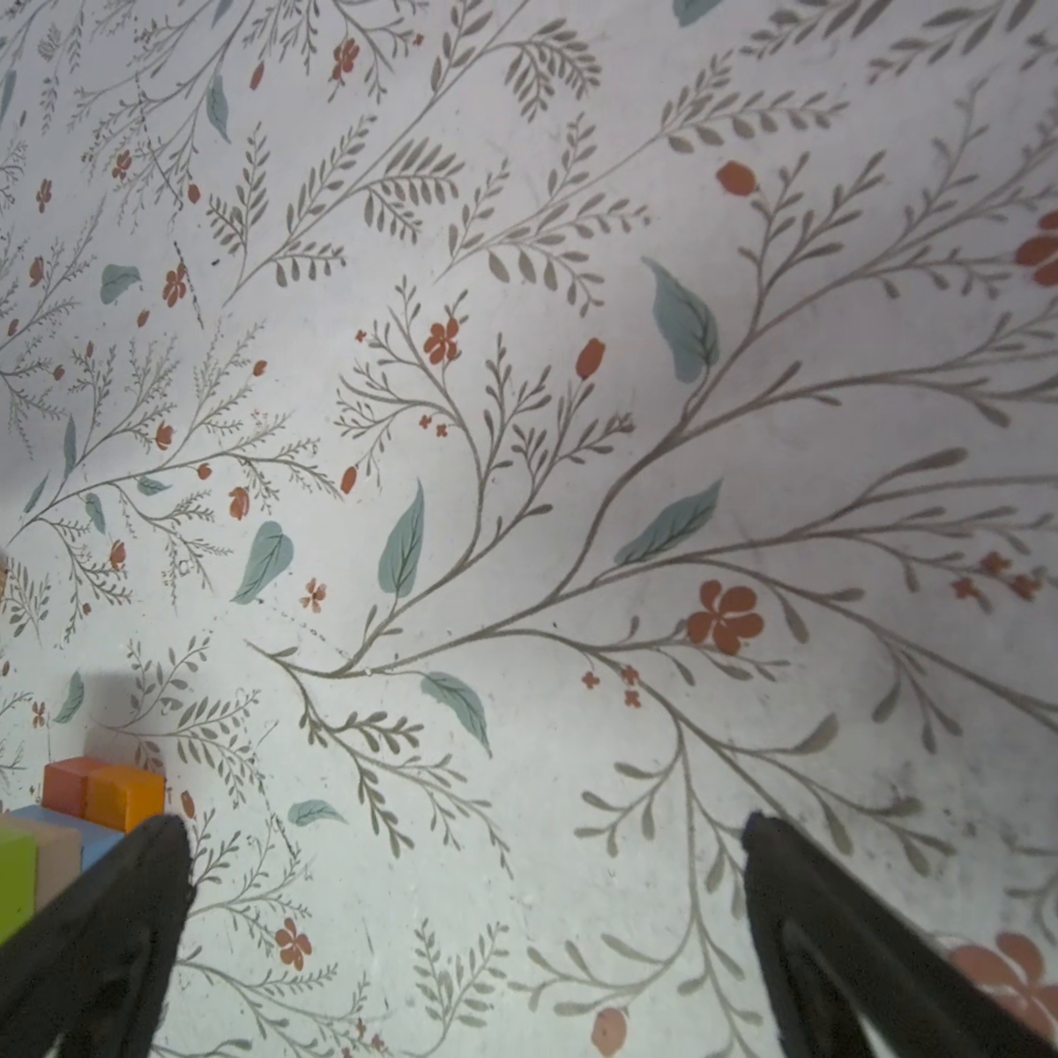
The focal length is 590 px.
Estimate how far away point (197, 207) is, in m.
0.247
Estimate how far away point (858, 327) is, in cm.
12.5
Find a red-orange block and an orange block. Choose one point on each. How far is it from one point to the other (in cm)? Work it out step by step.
Red-orange block: at (70, 773), depth ≈ 23.1 cm
Orange block: at (123, 791), depth ≈ 21.4 cm
Difference across the image ≈ 3.1 cm
Depth difference = 23.1 - 21.4 = 1.7 cm
Straight-line distance = √(difference across the image² + depth difference²) = √(3.1² + 1.7²) = 3.5 cm
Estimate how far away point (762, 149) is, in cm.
13.8
